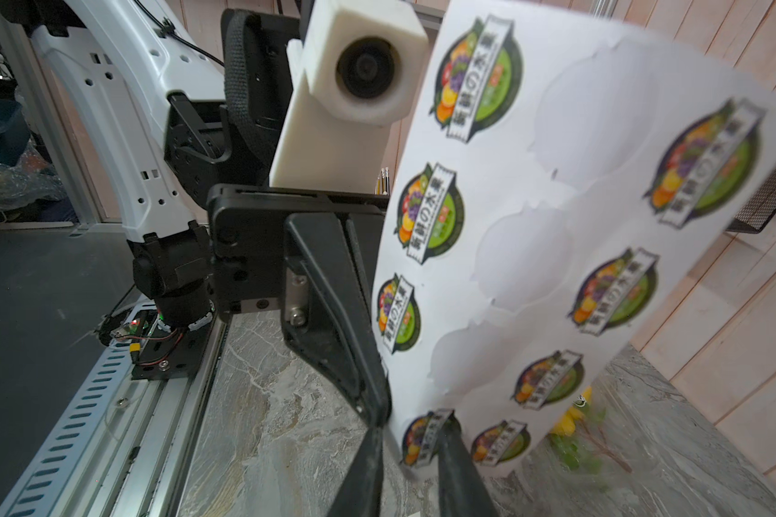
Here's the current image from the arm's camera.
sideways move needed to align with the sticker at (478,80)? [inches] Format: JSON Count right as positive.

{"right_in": 0.5}

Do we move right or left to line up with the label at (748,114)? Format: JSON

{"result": "right"}

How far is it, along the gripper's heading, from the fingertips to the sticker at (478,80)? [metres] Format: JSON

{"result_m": 0.007}

